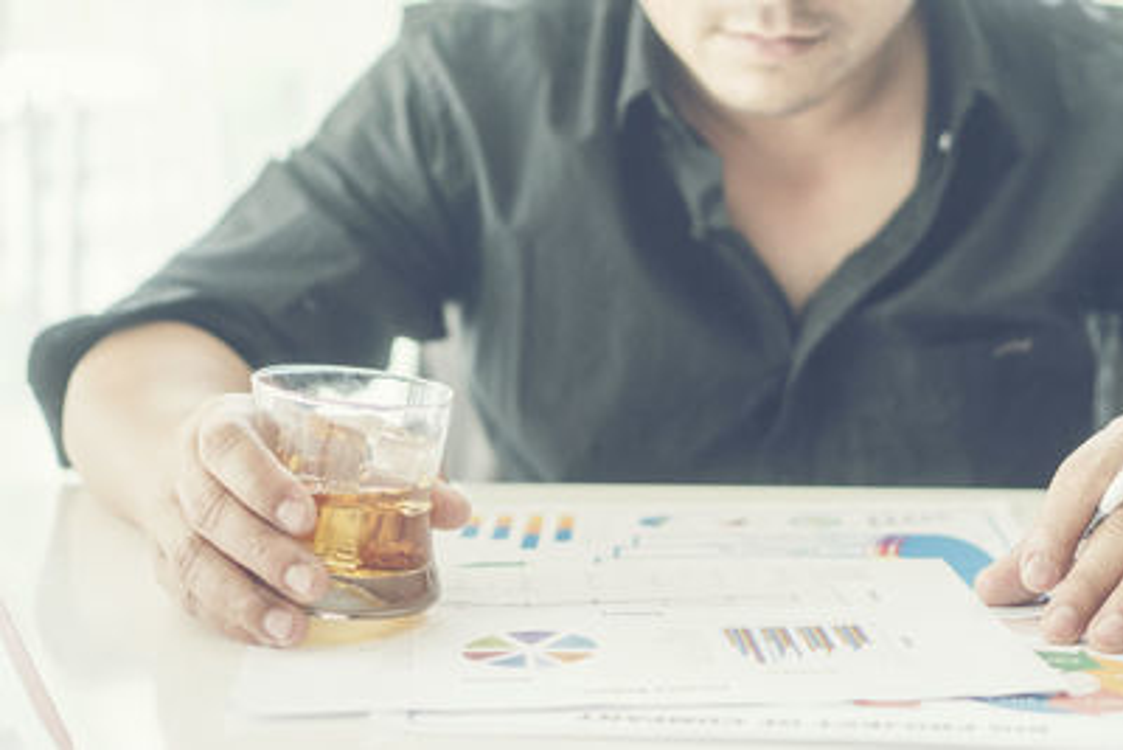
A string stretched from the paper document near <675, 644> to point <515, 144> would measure 430 mm.
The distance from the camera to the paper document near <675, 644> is 834 mm.
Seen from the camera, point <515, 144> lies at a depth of 1196 mm.
